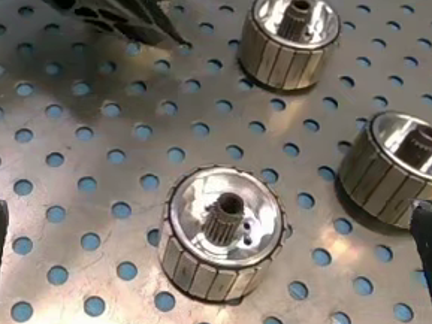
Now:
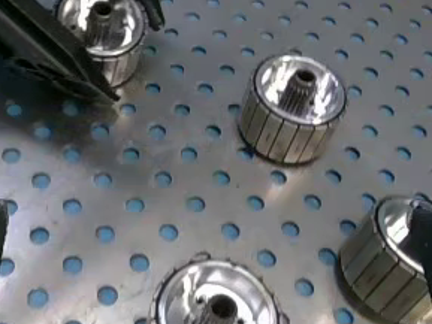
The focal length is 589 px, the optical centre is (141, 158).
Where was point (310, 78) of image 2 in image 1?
[305, 6]
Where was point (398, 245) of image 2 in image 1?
[393, 153]
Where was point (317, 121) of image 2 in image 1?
[313, 46]
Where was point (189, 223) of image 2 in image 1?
[195, 146]
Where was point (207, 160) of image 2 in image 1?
[209, 90]
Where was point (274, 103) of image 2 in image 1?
[272, 32]
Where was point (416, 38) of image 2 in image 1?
out of view
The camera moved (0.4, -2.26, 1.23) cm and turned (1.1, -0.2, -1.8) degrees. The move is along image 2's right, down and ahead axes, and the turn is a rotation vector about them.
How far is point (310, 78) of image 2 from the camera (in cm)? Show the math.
In image 1: (305, 6)
Lens distortion: small
With the camera's turn undone = (305, 6) rotated by (-1.1, 0.2, 1.8) degrees = (311, 23)
Shift in y = 23 - 78 = -55 px
Pixels from centre = 23 - 158 = -135 px
Depth = (focal length · move down - pixels from centre · move ahead) / shift = (589 · (-2.26) - (-135) · 1.23) / (-55) = (-1331.14 - (-166.05)) / (-55) = -1165.09 / (-55) = 21.2 cm
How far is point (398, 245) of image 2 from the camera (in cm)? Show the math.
In image 1: (393, 153)
Lens distortion: small
With the camera's turn undone = (393, 153) rotated by (-1.1, 0.2, 1.8) degrees = (395, 172)
Shift in y = 172 - 245 = -73 px
Pixels from centre = 172 - 158 = 14 px
Depth = (focal length · move down - pixels from centre · move ahead) / shift = (589 · (-2.26) - 14 · 1.23) / (-73) = (-1331.14 - 17.22) / (-73) = -1348.36 / (-73) = 18.5 cm
